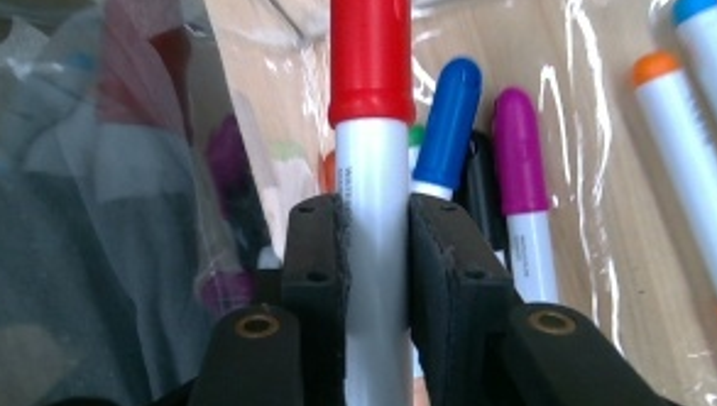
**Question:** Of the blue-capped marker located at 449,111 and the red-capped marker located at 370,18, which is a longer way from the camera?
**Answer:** the blue-capped marker

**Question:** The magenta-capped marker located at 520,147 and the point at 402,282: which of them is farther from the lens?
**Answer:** the magenta-capped marker located at 520,147

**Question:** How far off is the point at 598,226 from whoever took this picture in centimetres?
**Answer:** 20.2 cm

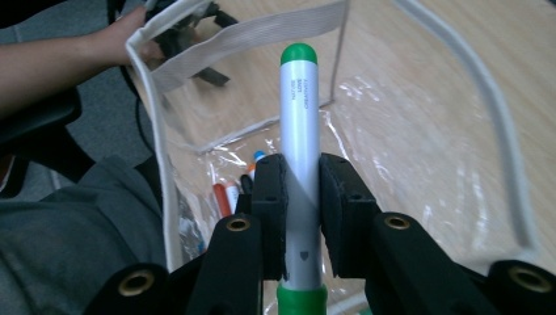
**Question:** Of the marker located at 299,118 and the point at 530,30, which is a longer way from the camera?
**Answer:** the point at 530,30

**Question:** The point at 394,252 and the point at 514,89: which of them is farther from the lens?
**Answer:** the point at 514,89

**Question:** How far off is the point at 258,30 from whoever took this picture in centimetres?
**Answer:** 26.6 cm

